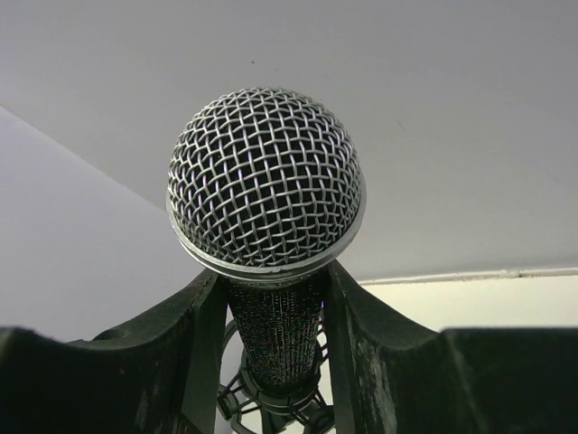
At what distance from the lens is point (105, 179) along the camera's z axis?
32.94 inches

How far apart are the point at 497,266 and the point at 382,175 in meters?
0.258

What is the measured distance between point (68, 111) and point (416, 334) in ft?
2.648

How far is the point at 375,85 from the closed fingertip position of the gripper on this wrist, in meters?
0.311

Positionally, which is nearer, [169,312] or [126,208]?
[169,312]

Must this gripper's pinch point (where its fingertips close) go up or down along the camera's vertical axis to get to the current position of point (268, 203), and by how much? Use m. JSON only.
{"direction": "up", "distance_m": 0.023}

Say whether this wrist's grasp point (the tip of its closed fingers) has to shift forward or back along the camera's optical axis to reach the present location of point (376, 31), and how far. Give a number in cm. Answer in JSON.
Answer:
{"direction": "forward", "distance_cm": 19.3}

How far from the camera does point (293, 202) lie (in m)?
0.083

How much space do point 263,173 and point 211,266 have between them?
0.027 meters

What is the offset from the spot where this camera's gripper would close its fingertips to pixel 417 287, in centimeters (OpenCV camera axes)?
(25.0, 11.3, 53.3)

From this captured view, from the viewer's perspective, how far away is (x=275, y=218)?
83 millimetres

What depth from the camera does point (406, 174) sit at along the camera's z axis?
0.489 metres

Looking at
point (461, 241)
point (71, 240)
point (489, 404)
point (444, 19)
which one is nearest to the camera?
point (489, 404)

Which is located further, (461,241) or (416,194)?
(461,241)

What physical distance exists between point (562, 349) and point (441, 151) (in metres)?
0.441

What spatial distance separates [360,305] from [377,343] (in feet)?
0.101

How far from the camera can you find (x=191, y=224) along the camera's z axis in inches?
3.42

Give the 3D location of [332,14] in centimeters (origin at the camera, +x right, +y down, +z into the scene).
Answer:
(4.1, -20.0, 34.5)

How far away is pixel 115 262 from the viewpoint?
815 millimetres

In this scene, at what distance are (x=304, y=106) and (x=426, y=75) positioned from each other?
0.322m

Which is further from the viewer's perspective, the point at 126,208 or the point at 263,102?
the point at 126,208

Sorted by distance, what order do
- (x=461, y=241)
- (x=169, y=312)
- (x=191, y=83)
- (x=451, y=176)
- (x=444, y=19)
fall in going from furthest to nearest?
(x=461, y=241), (x=191, y=83), (x=451, y=176), (x=444, y=19), (x=169, y=312)

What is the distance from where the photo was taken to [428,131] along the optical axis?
41.6cm

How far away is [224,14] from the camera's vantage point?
387mm

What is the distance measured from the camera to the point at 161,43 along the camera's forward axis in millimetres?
456

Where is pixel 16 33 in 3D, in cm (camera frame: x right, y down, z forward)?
(-42.5, -28.7, 54.3)

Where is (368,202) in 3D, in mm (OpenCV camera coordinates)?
(126, -26, 576)
